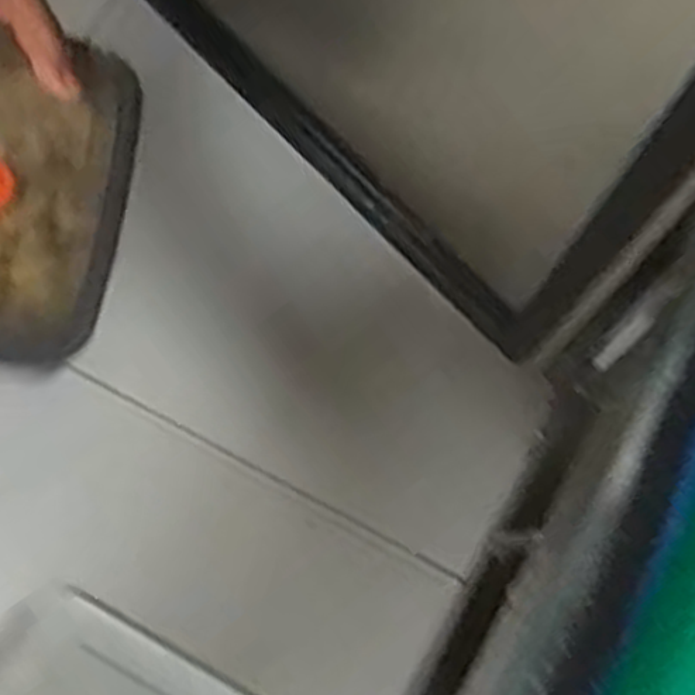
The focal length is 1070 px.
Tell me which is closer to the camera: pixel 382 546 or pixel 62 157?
pixel 62 157

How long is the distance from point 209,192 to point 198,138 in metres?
0.066

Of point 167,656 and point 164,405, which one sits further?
point 164,405

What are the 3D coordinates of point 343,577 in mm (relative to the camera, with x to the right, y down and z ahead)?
(-4, 221, 1017)

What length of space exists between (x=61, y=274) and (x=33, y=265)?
0.015 meters

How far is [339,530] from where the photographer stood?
1.031m

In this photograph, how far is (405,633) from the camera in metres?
0.993

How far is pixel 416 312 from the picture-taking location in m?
1.139

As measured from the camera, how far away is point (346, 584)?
3.333 feet

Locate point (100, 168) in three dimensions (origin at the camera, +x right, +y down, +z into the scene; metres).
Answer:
(-0.125, -0.091, 0.543)

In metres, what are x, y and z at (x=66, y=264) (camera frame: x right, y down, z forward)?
(-0.139, -0.041, 0.525)

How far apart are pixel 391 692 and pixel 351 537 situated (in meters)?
0.150

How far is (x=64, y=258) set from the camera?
52.6 cm

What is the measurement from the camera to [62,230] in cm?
53.2

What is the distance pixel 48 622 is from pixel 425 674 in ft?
1.157

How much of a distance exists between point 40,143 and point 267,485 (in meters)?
0.557

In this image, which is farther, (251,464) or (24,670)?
(251,464)

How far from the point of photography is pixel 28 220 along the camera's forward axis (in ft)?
1.719

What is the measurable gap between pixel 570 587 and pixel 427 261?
0.682m

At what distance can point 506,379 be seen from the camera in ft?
3.599

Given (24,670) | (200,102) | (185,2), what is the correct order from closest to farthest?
1. (24,670)
2. (185,2)
3. (200,102)

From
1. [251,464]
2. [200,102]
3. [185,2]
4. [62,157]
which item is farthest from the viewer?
[200,102]

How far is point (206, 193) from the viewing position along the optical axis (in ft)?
3.927
